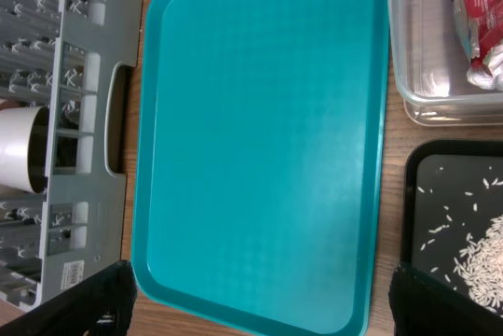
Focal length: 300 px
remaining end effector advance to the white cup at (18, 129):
27.1 cm
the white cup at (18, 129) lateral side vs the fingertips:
left
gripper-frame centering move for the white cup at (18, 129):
left by 29.3 cm; down by 3.7 cm
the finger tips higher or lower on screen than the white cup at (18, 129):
lower
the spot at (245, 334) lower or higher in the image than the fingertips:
lower
